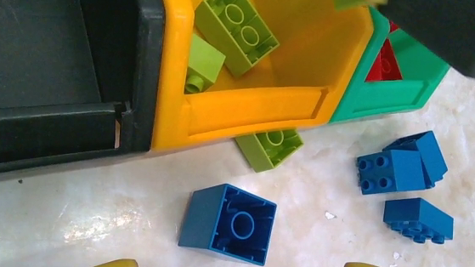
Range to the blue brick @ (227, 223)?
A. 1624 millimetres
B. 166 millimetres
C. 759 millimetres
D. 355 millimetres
B. 166 millimetres
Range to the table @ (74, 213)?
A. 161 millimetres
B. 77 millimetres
A. 161 millimetres
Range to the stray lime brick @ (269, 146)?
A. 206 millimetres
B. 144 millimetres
A. 206 millimetres
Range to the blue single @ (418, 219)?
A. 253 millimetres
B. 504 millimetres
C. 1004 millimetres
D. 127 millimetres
A. 253 millimetres
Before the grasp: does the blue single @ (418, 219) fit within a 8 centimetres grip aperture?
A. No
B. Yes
B. Yes
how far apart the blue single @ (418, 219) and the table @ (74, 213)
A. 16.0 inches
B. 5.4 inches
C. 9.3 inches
C. 9.3 inches
